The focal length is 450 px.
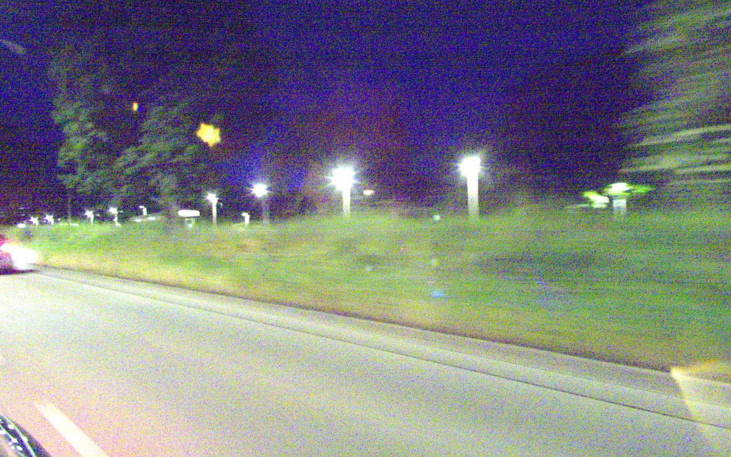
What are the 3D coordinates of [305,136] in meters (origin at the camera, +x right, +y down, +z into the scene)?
(-4.73, -7.15, 35.71)

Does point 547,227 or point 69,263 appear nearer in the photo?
point 547,227

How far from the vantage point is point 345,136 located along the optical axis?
112ft

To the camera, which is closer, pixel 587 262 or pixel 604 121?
pixel 587 262

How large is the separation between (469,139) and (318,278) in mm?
26879

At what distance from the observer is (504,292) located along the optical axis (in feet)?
21.5

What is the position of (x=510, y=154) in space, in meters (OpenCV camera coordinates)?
(9.87, -4.91, 29.88)

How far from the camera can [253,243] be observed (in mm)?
13126

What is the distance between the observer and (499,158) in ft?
90.9

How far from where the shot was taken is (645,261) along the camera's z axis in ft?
19.5

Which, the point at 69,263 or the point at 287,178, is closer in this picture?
the point at 69,263

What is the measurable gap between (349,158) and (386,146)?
7000 millimetres

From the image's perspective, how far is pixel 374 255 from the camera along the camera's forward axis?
29.6ft

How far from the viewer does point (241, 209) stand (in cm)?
5441

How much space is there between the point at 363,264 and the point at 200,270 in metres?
4.11

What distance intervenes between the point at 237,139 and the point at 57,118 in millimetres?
8022

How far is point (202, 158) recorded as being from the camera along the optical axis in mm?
15038

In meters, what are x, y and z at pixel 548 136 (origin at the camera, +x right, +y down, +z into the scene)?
(10.21, -4.97, 24.52)

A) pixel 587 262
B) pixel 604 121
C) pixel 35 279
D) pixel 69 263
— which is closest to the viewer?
pixel 587 262

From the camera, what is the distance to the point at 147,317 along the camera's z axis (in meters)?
16.1

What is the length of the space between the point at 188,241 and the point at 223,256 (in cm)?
355

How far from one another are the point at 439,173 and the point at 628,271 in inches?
1152

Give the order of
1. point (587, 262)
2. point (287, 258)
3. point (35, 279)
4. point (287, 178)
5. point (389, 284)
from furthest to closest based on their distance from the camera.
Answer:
point (287, 178)
point (35, 279)
point (287, 258)
point (389, 284)
point (587, 262)
